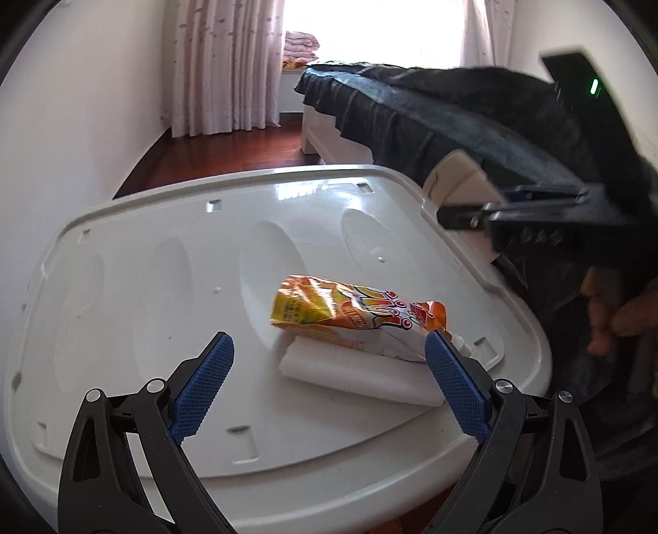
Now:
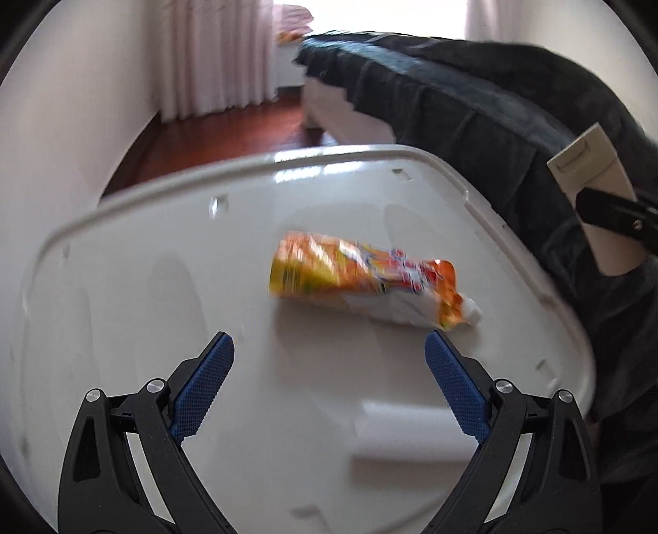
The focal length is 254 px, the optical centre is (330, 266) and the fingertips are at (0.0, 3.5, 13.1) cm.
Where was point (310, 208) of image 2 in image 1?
[294, 217]
